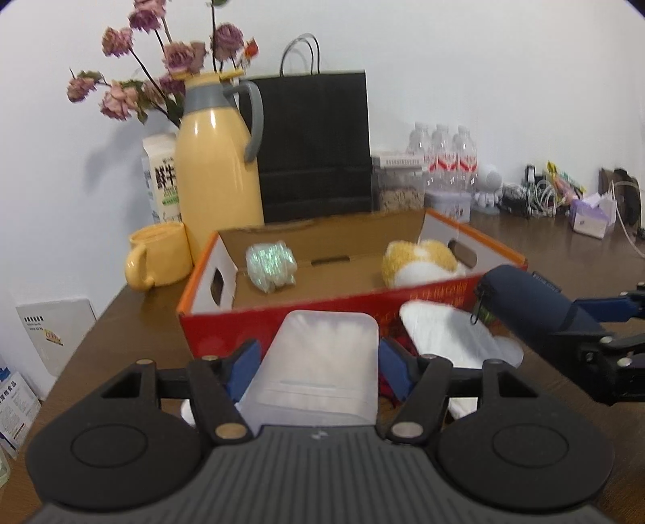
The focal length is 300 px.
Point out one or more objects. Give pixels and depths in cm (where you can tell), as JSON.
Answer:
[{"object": "red cardboard tray", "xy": [279, 317]}, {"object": "frosted plastic box", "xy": [323, 367]}, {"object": "white cloth", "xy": [444, 335], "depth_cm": 21.0}, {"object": "glittery wrapped ball", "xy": [271, 264], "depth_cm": 35.8}, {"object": "yellow-and-white plush toy", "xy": [419, 264], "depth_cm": 31.4}]

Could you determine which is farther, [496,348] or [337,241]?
[337,241]

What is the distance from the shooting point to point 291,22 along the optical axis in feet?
1.728

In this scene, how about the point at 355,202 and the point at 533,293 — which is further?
the point at 355,202

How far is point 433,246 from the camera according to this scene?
351 millimetres

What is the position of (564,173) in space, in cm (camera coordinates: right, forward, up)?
(83.1, 73.7, 32.5)

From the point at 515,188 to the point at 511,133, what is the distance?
181 millimetres

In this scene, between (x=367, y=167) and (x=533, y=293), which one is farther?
(x=367, y=167)

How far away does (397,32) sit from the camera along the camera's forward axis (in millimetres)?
560

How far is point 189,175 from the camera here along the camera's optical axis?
16.21 inches

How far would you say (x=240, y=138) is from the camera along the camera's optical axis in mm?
417

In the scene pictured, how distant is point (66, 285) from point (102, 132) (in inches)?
19.00

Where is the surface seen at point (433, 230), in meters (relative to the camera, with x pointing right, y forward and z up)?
(0.173, 0.438, 0.059)

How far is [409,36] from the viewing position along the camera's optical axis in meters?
0.566

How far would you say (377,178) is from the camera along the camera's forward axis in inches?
24.05

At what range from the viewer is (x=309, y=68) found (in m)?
0.584

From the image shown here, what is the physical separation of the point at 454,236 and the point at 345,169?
0.279 m

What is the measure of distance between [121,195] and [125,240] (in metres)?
0.121
